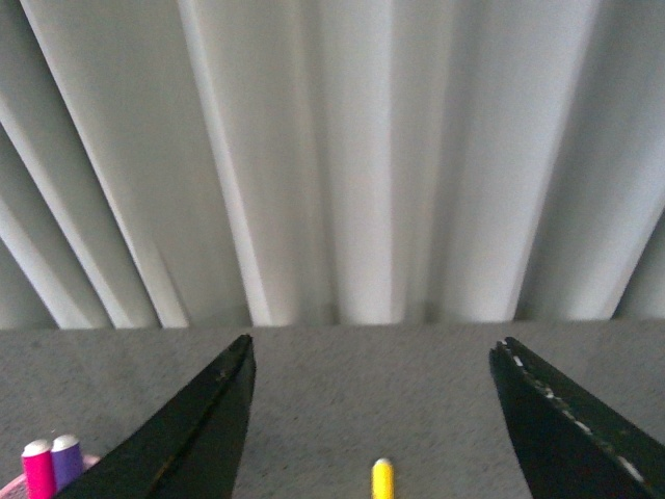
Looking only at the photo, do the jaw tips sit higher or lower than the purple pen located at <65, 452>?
higher

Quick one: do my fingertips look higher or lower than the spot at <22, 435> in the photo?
higher

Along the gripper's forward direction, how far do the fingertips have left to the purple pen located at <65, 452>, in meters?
0.091

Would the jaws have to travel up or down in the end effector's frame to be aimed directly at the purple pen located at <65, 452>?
down

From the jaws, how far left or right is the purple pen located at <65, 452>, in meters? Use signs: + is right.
-0.184

